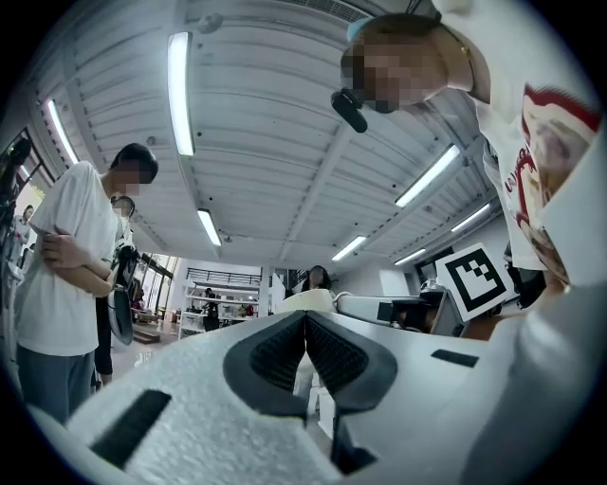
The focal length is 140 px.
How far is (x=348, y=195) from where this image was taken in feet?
8.031

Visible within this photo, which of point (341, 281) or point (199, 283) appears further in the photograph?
point (341, 281)

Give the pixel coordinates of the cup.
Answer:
[308, 301]

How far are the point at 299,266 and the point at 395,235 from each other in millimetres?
3201

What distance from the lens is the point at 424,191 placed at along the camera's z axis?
7.553ft

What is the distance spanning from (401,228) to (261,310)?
449.2cm

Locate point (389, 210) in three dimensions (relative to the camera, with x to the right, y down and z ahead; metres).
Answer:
(1.843, -0.671, 2.814)

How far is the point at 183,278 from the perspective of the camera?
228.45 inches

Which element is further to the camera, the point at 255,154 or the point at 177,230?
the point at 177,230

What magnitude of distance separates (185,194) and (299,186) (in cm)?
209.8

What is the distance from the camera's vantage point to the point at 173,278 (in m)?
5.566

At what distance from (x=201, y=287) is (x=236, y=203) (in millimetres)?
3172

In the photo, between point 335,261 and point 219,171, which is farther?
point 335,261

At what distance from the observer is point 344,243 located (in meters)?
4.024

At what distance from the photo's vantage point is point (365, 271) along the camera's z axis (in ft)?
16.631

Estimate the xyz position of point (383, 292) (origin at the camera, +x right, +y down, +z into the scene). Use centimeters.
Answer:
(264.7, 170.5, 429.2)

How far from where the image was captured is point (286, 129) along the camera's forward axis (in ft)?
4.764

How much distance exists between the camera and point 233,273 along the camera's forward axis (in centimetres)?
713.9
